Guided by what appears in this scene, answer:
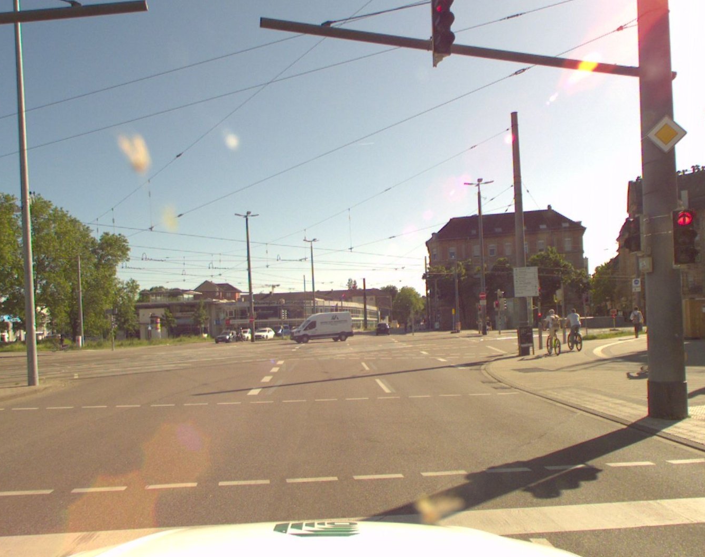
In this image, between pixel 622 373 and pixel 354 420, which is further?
pixel 622 373

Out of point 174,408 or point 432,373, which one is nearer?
point 174,408

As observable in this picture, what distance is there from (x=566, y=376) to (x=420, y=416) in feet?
23.3

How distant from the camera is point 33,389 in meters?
12.3

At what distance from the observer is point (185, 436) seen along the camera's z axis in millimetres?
7104

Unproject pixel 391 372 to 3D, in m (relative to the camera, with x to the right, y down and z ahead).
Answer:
(1.23, 3.09, 16.90)

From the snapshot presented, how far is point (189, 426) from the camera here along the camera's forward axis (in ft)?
25.7

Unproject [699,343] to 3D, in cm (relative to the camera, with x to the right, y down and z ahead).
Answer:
(1432, 274, 2250)

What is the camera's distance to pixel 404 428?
300 inches

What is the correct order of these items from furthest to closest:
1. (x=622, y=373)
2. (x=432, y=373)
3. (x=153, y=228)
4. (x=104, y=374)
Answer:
(x=153, y=228) > (x=104, y=374) > (x=432, y=373) > (x=622, y=373)

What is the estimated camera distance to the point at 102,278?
6952 centimetres

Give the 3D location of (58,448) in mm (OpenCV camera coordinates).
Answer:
(-3913, 2222, 6332)

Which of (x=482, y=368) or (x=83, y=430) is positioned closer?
(x=83, y=430)

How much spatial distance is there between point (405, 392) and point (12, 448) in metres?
7.90

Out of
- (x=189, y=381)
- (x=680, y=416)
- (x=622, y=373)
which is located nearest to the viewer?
(x=680, y=416)

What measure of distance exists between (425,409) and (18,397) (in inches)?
373

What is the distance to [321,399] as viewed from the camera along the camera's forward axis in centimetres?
1081

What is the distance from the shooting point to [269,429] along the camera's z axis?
7490 mm

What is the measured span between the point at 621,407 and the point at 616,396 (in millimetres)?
1172

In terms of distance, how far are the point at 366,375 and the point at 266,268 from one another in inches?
751

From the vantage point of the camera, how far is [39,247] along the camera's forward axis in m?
59.4

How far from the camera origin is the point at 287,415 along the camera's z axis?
8.86m

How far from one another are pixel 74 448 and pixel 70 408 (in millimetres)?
4227
